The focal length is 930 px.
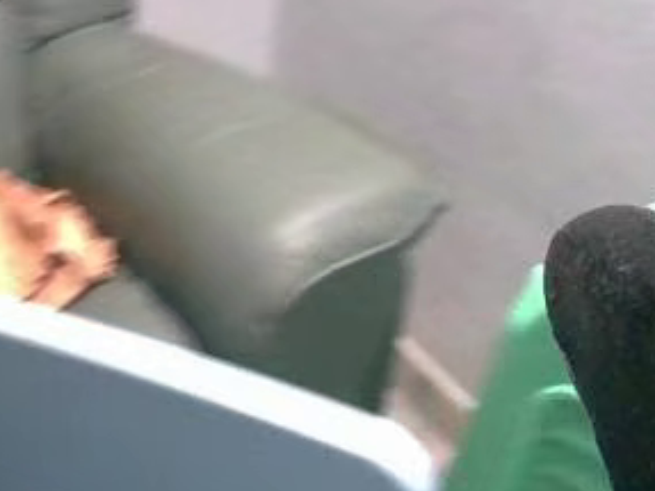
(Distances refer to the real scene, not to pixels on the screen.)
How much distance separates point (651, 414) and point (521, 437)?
0.657 meters

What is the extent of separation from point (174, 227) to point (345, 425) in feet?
1.464

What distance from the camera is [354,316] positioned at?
856mm

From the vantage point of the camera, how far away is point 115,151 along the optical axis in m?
0.917

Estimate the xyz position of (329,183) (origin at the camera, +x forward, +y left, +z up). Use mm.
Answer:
(843, -1, 55)

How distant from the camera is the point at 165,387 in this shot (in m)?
0.448

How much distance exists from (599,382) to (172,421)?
376mm

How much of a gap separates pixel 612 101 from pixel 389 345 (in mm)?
350

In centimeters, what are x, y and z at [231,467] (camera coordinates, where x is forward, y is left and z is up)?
(45.1, 4.7, -10.7)

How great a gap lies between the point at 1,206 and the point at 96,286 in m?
0.155

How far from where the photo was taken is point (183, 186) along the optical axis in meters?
0.857

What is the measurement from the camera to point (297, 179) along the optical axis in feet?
2.770

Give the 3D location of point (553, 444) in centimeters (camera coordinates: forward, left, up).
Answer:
(70.0, -15.7, -14.1)

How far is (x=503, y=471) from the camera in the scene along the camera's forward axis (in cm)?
73.6

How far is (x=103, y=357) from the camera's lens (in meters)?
0.454

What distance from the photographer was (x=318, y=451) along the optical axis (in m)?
0.438

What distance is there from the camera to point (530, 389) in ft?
2.327
